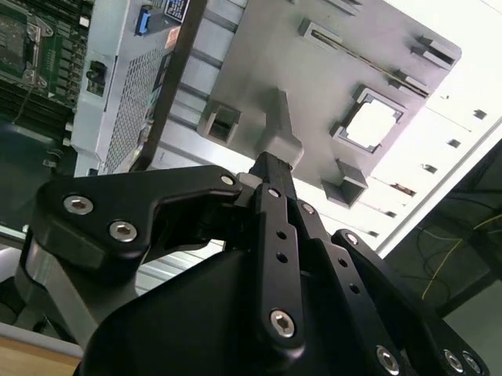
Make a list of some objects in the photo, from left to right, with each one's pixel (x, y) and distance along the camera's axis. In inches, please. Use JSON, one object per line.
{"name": "green circuit board", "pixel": [42, 54], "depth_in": 12.4}
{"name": "metal server chassis", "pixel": [284, 295], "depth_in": 2.8}

